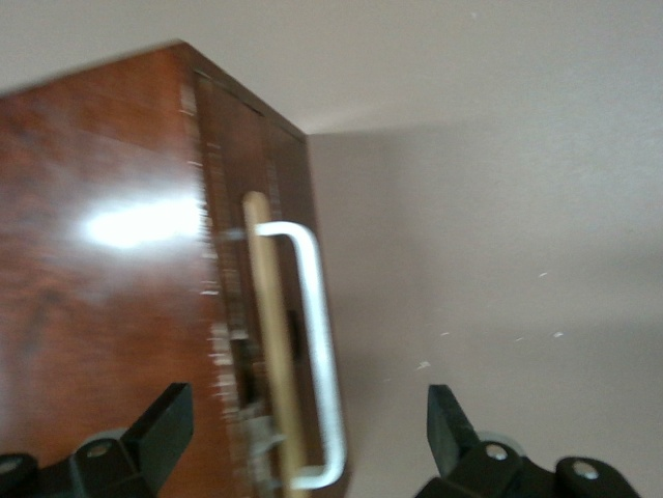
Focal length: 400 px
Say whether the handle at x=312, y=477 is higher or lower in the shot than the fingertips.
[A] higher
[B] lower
B
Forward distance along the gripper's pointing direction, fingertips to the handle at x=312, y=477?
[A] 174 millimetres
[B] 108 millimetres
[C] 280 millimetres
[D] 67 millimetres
D
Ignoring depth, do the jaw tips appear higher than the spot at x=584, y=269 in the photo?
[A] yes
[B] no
B
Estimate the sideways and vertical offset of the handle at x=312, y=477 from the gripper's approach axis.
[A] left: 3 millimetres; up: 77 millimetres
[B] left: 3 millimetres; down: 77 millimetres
B
